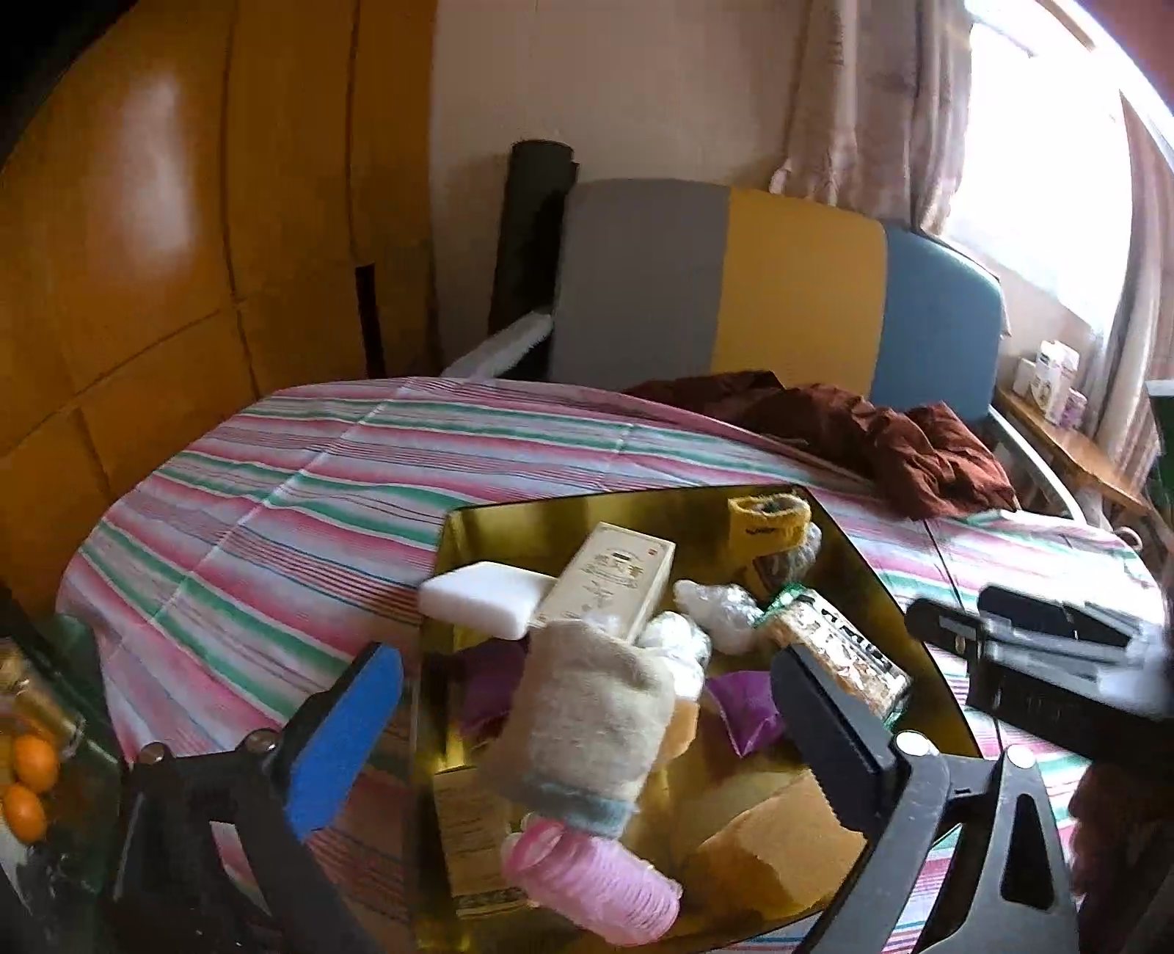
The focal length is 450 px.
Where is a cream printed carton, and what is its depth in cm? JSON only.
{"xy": [610, 580], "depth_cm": 24.7}
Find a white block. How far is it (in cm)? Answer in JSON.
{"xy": [485, 595], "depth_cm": 22.5}
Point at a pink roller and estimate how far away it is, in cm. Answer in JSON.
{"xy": [602, 881], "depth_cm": 11.8}
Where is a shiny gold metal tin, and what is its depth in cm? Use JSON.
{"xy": [859, 569], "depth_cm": 25.6}
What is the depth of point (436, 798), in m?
0.164
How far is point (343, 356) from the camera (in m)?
1.025
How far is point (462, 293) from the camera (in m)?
1.205
